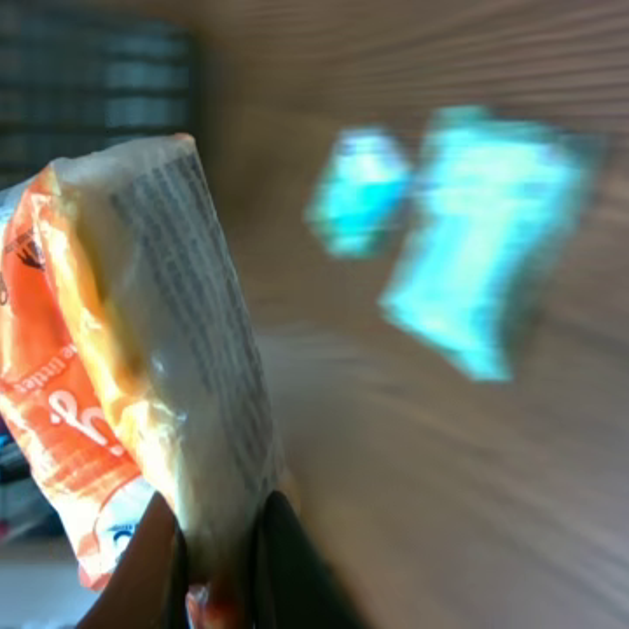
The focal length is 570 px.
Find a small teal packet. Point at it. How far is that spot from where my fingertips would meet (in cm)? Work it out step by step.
Where the fingertips would meet: pixel (238, 520), depth: about 9.5 cm
Small teal packet: pixel (507, 180), depth: about 26.4 cm
Forward = object depth - fingertip depth = 26.4 - 9.5 = 16.9 cm
Right of the fingertips: about 12.5 cm
Down from the fingertips: about -9.6 cm
Distance = sqrt(forward^2 + right^2 + down^2) = sqrt(16.9^2 + 12.5^2 + (-9.6)^2) = 23.1 cm
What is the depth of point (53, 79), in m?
0.504
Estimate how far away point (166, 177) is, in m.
0.088
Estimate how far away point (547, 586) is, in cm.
29.4
